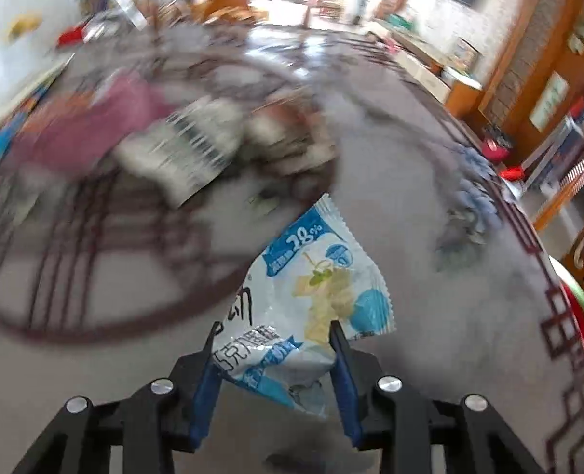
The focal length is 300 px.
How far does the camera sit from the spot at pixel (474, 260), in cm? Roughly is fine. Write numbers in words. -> Twenty-two centimetres
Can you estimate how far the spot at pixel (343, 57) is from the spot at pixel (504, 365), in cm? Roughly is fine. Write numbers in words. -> Fifty-one centimetres
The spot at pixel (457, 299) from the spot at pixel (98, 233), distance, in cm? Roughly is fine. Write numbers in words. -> Twenty-six centimetres
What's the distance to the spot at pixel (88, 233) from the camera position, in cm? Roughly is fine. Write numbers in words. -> Seventeen centimetres
